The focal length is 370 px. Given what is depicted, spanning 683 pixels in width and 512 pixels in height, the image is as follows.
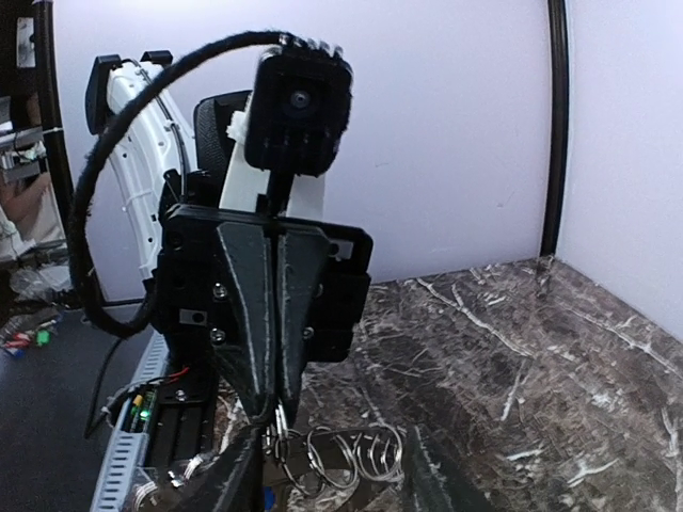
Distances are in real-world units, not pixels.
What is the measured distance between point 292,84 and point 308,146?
0.083 feet

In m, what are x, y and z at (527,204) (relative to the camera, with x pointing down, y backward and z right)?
(-0.120, -0.747, 0.448)

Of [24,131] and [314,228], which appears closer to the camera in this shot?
[314,228]

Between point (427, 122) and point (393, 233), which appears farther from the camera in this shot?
point (393, 233)

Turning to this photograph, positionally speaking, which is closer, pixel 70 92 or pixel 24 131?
pixel 70 92

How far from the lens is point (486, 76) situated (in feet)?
2.04

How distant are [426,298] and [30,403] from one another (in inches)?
25.94

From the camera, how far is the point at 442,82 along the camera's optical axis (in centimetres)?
61.6

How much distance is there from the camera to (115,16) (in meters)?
0.46

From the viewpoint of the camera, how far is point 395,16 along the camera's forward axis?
555 mm

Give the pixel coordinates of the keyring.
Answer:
[330,452]

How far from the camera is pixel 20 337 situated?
0.51 metres

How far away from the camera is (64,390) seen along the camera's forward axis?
0.41 meters

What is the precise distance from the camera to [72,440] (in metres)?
0.33

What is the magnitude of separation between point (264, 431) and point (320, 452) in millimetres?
289

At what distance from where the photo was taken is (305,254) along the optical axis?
14.4 cm

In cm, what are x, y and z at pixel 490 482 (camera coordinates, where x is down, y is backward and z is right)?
(21.5, -28.1, 15.2)

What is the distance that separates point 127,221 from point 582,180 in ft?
3.04
